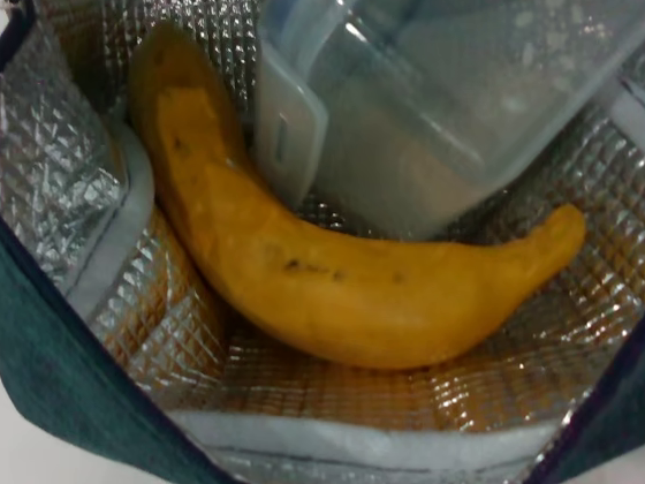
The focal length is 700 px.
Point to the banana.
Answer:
(342,286)

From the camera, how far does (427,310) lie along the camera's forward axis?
195 millimetres

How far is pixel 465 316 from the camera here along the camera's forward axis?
196mm

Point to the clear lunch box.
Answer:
(469,77)

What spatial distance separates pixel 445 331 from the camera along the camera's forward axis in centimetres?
19.6

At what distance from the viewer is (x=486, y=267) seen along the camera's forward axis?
199 mm

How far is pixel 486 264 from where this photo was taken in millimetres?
200

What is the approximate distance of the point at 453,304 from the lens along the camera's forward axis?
0.642 ft

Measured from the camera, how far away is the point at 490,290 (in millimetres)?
198

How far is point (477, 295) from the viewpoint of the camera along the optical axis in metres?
0.197
